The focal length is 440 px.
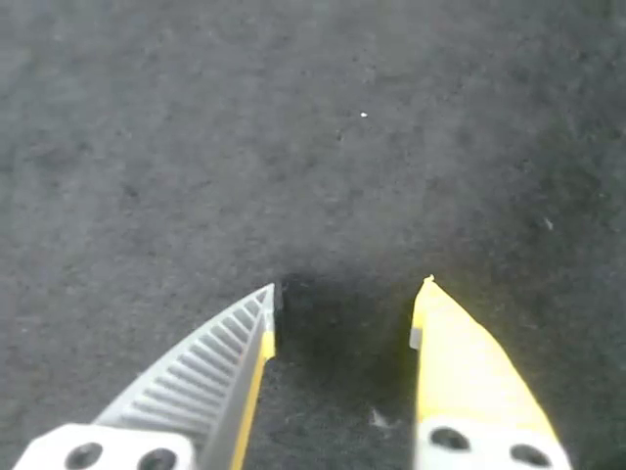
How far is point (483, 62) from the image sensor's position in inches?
4.40

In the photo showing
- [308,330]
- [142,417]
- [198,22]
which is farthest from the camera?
[308,330]

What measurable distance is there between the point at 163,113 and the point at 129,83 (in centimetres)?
1.1

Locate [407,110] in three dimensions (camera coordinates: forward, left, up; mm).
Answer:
(114, -27, 30)

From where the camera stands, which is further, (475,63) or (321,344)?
(321,344)

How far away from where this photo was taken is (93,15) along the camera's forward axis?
0.109m

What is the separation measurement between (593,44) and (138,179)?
0.121 meters

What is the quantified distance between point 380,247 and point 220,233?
0.045 m

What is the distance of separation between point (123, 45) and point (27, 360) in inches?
3.76

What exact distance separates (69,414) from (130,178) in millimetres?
78

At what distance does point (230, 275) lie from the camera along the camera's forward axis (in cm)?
12.6

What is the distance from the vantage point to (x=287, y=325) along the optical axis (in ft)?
0.428

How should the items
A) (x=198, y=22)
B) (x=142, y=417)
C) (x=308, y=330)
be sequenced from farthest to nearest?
1. (x=308, y=330)
2. (x=198, y=22)
3. (x=142, y=417)

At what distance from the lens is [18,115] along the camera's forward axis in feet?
0.377

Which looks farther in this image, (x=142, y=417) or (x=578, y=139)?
(x=578, y=139)

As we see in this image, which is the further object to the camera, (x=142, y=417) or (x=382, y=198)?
(x=382, y=198)

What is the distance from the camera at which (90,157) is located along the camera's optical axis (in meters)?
0.117

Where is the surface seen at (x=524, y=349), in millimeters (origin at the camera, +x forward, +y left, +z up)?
(133, -66, -36)

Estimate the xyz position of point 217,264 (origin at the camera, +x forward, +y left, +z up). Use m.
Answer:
(0.125, 0.024, -0.010)

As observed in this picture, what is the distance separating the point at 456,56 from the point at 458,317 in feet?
0.211

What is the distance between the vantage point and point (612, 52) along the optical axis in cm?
11.1

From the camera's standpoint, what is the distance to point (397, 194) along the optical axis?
0.120m

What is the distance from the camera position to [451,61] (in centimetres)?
11.2
